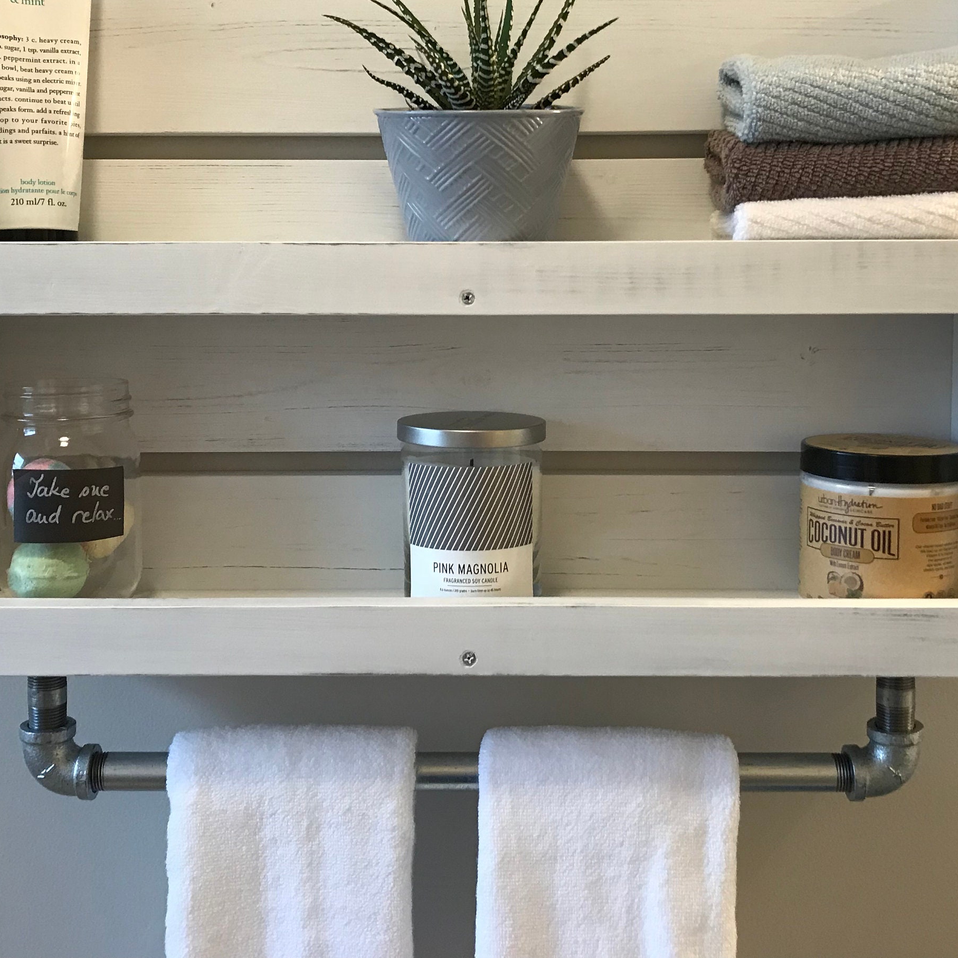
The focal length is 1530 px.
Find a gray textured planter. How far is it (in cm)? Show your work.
Position in the image: (478, 170)
Opposite edges: (391, 171), (565, 170)
Span in the image = √((565 - 391)² + (171 - 170)²) = 174 px
Physical span ≈ 9.7 cm
Distance from the camera = focal length · physical span / span in the image = 1530 · 9.7 / 174 = 85.3 cm
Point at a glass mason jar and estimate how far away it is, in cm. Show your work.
Position in the image: (69, 491)
Opposite edges: (66, 380), (71, 596)
Span in the image = √((71 - 66)² + (596 - 380)²) = 216 px
Physical span ≈ 12.5 cm
Distance from the camera = focal length · physical span / span in the image = 1530 · 12.5 / 216 = 88.5 cm
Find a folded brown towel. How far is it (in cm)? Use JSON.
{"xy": [853, 168], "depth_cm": 84.0}
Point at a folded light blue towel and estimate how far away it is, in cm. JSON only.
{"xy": [866, 97], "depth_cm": 83.2}
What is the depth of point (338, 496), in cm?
96.3
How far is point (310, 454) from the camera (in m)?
0.969
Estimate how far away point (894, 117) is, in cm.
83.3
